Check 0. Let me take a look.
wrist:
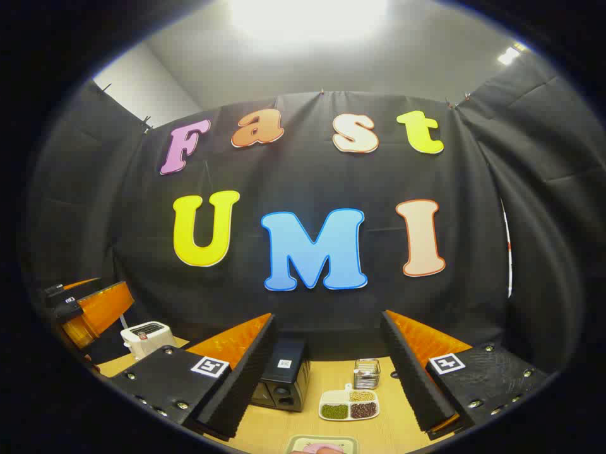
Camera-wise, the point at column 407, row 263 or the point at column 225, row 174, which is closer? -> the point at column 407, row 263
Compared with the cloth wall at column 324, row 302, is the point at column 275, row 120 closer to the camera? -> no
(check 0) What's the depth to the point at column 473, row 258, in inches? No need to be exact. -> 22 in
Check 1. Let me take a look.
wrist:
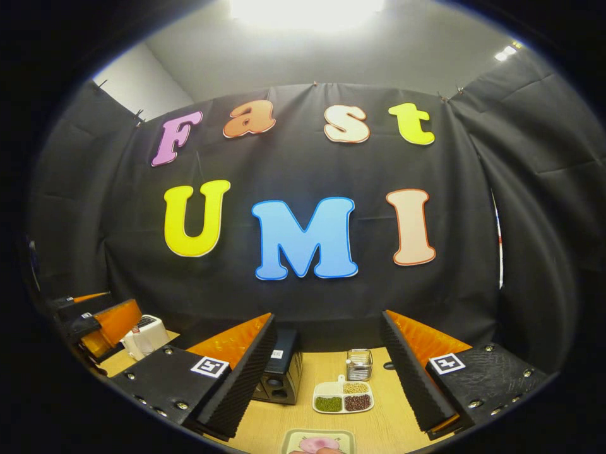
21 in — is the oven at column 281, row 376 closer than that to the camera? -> yes
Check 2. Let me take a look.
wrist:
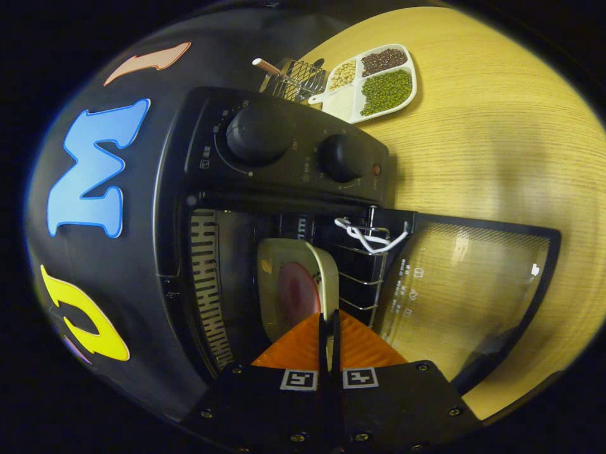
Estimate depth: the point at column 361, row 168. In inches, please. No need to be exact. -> 5 in
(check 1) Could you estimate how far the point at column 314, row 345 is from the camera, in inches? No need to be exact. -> 24 in
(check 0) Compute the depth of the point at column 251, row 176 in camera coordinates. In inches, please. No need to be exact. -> 28 in
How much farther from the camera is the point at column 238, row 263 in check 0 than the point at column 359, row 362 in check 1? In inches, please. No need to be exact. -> 8 in
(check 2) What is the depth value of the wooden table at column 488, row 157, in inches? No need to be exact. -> 4 in
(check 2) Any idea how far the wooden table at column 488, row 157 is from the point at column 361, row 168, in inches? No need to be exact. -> 4 in
